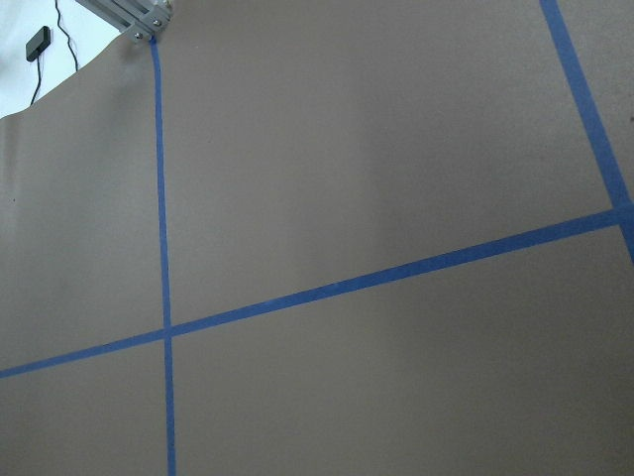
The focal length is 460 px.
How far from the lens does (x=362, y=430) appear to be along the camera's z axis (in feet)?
1.08

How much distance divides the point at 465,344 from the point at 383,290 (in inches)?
2.74

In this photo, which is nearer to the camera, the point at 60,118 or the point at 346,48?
the point at 346,48

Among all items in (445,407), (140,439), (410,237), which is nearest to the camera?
(445,407)

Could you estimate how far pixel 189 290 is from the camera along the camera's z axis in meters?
0.45

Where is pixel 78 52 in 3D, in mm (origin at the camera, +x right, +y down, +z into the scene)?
(-461, -356, 880)

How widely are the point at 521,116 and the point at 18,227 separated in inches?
26.01

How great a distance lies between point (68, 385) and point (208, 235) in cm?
25.2

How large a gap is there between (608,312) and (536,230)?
64 millimetres

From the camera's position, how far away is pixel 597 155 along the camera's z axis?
28.8cm

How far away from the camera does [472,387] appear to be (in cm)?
29.9

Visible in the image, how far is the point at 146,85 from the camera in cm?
55.5

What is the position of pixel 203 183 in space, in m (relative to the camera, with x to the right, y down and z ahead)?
(-0.117, -0.054, 0.470)

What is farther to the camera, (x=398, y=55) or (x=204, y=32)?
(x=204, y=32)

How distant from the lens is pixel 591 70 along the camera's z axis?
0.30 metres

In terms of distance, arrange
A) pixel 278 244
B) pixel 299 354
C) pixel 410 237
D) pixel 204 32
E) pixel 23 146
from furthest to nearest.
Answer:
pixel 23 146
pixel 204 32
pixel 278 244
pixel 299 354
pixel 410 237

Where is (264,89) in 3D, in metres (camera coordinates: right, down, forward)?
(-0.053, -0.145, 0.452)

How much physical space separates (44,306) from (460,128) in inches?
21.07

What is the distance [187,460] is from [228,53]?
0.41 meters

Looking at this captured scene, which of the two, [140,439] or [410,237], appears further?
[140,439]

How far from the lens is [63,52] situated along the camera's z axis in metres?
0.91

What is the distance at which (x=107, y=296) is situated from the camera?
0.51m

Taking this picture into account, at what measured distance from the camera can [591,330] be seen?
0.889 ft
